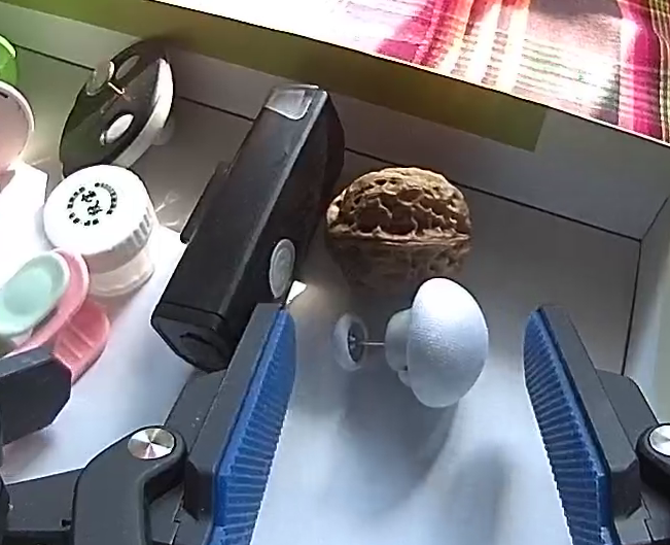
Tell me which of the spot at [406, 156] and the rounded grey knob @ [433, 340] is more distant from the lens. The spot at [406, 156].
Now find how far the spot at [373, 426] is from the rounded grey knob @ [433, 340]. Around 2.6 centimeters.
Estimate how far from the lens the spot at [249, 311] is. Around 12.2 centimeters.
